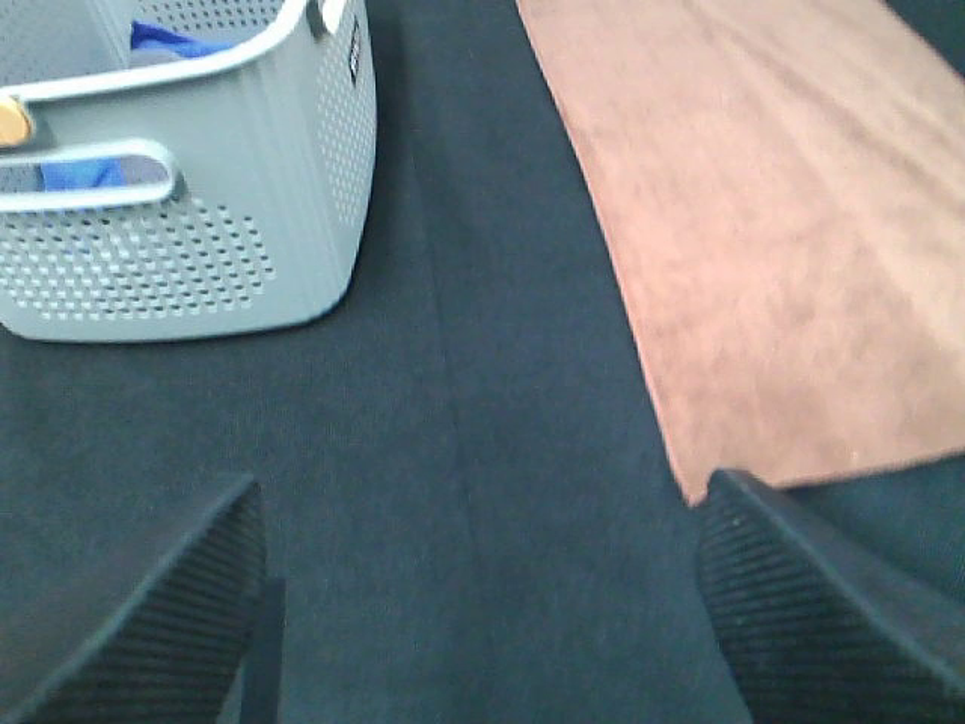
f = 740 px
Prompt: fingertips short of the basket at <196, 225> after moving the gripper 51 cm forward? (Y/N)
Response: N

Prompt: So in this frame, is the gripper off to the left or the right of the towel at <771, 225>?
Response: left

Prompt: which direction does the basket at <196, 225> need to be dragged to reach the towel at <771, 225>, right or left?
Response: right

